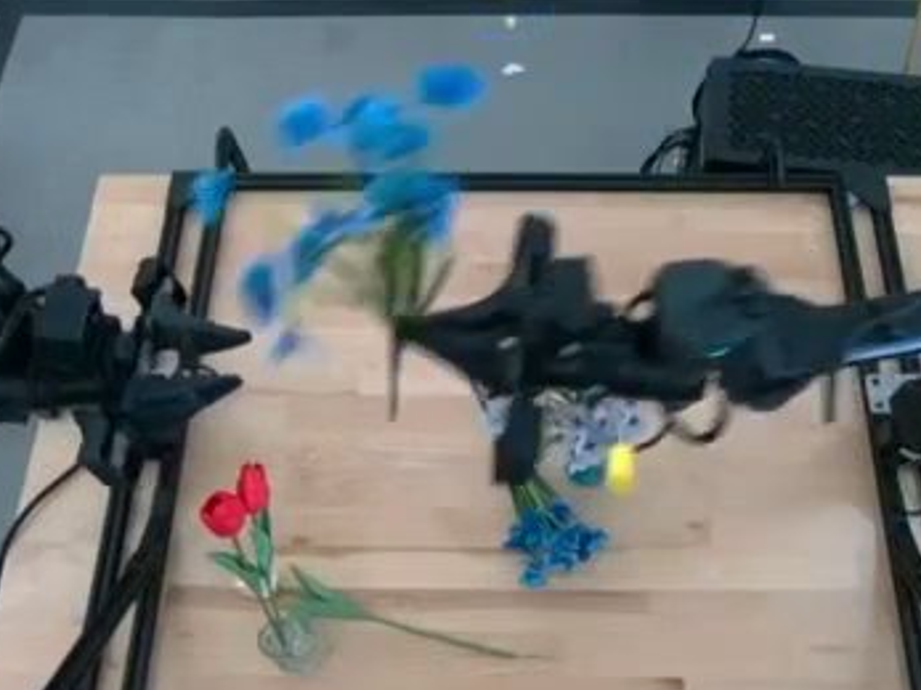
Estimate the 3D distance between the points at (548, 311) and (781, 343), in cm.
17.8
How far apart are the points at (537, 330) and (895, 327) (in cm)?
25.2
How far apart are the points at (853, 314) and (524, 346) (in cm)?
23.7
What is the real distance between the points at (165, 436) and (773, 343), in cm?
44.5
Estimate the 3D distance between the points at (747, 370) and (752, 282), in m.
0.07
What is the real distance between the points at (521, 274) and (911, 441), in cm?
54.4
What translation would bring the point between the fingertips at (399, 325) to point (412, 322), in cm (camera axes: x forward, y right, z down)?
-0.4, 0.9, -0.2
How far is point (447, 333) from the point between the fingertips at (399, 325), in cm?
3.4
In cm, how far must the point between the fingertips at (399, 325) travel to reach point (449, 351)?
3.8
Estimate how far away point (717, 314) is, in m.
0.49
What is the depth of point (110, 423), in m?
0.58
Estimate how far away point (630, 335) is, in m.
0.56
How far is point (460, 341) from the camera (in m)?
0.55
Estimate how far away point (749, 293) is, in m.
0.50
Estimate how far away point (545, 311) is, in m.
0.50
